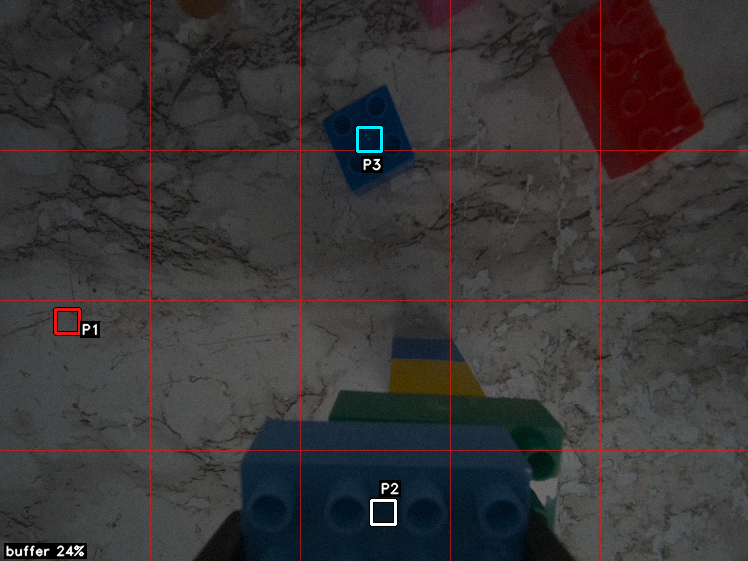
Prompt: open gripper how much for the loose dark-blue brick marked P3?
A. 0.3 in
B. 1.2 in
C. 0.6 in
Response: B.

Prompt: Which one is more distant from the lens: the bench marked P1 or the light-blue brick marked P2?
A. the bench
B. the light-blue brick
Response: A.

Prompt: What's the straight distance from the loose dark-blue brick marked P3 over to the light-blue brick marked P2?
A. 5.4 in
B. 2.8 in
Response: A.

